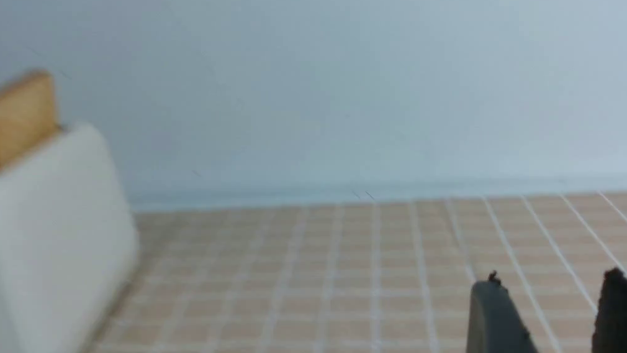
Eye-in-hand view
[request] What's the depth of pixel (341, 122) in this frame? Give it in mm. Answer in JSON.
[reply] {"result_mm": 773}
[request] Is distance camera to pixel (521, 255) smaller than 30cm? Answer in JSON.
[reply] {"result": false}
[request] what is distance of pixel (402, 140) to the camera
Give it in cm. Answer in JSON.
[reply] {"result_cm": 77.1}
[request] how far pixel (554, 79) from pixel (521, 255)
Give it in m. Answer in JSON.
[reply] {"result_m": 0.257}
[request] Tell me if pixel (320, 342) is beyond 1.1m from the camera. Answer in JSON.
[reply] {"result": false}
